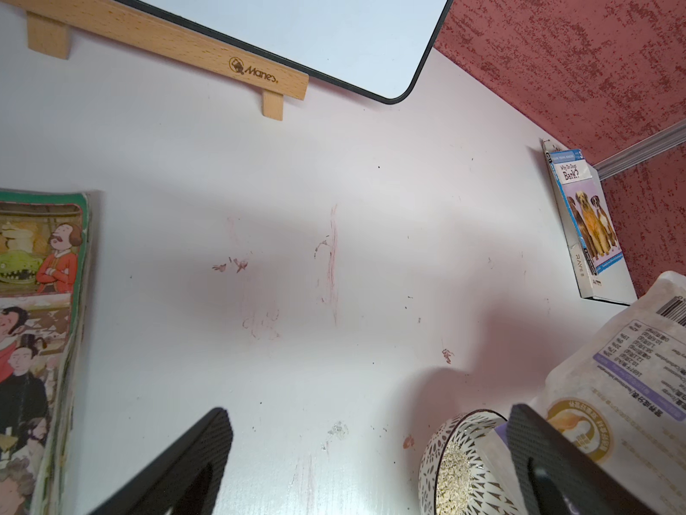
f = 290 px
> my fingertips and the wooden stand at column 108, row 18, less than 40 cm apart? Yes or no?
Yes
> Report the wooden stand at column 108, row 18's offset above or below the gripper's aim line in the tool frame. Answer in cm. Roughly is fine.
Up 13 cm
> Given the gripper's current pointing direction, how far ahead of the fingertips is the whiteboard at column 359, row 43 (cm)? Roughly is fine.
25 cm
